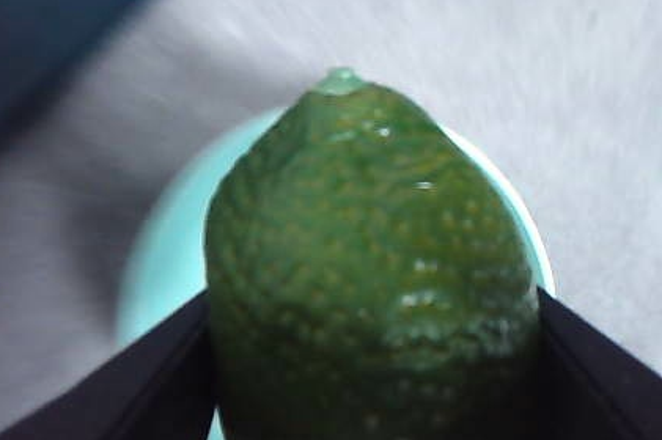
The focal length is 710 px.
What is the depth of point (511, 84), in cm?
29.3
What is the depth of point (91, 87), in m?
0.25
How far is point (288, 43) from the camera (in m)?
0.27
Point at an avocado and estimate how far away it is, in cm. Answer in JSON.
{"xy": [370, 305], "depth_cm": 9.4}
